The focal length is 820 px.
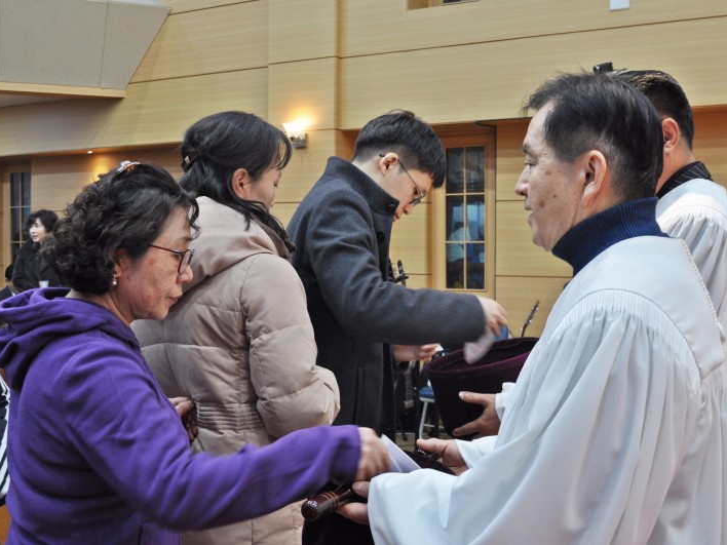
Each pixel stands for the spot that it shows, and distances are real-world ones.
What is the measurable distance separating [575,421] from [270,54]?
7029 mm

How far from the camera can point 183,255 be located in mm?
1477

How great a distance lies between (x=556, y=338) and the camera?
1.17 m

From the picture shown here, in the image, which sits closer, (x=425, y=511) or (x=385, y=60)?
(x=425, y=511)

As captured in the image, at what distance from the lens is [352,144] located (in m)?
7.50

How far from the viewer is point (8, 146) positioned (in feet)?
32.1

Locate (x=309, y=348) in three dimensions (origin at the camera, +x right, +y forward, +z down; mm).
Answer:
(-121, 1835, 171)

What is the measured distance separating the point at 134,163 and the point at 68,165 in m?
8.82

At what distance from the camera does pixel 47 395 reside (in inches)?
49.0

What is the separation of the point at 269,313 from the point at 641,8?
205 inches

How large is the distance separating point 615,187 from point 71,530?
3.32 feet

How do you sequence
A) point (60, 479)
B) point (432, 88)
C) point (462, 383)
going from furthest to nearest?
point (432, 88) > point (462, 383) > point (60, 479)

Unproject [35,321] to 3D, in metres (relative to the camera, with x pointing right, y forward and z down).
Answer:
(-0.52, 1.30, 0.08)

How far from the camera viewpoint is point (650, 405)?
108 centimetres

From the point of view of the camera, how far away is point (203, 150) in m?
1.96

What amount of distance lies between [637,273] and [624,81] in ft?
1.17

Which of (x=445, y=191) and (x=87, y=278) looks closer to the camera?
(x=87, y=278)

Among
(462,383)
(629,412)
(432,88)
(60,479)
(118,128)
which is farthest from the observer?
(118,128)

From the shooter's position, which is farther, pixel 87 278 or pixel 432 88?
pixel 432 88

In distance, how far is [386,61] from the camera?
7.14 m

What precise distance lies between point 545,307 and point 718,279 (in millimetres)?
4963

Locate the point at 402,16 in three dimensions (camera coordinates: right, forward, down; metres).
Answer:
(0.33, 7.03, -2.21)

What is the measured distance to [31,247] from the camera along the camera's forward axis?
695 cm
